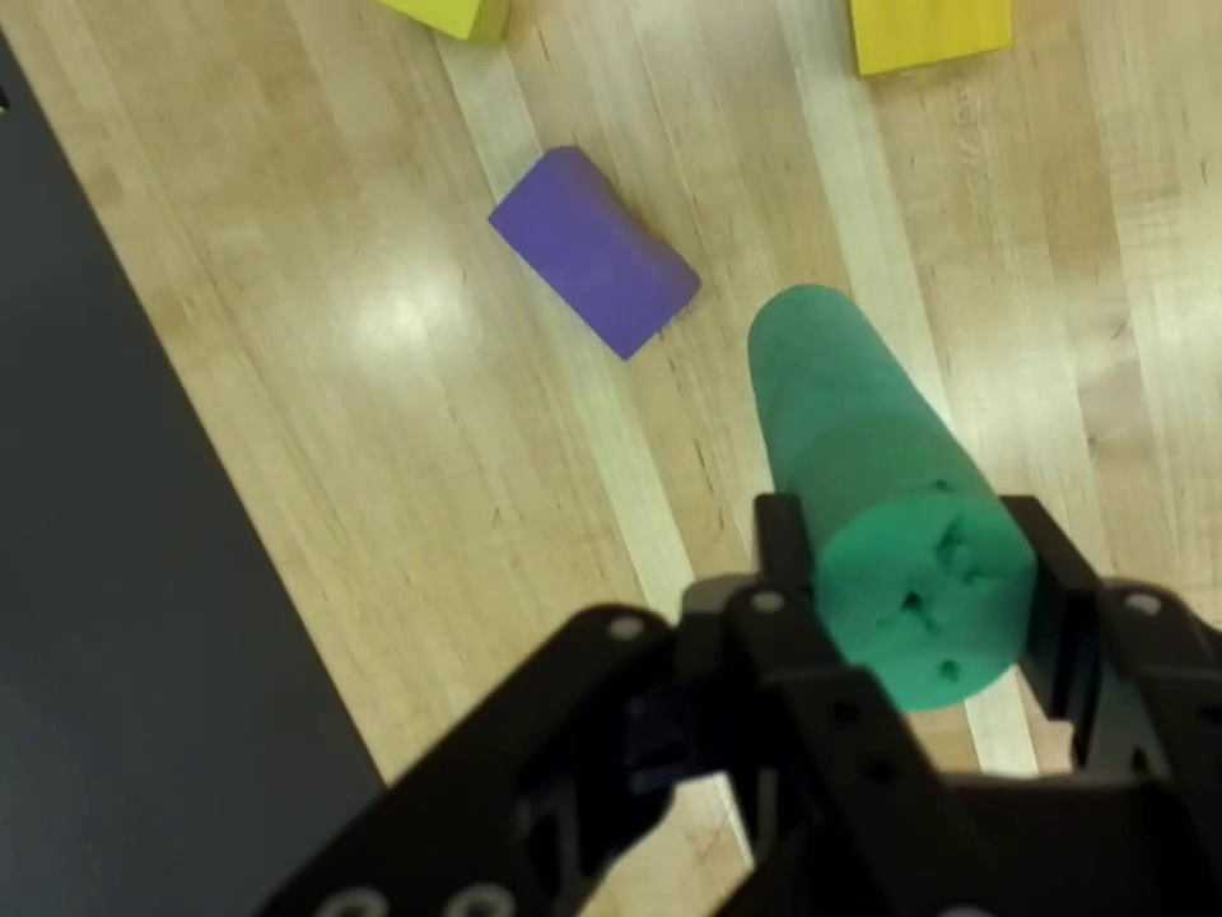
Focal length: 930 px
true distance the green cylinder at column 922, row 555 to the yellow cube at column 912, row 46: 8.9 inches.
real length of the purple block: 3.0 inches.
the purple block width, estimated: 1.6 inches.
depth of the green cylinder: 5.6 inches.
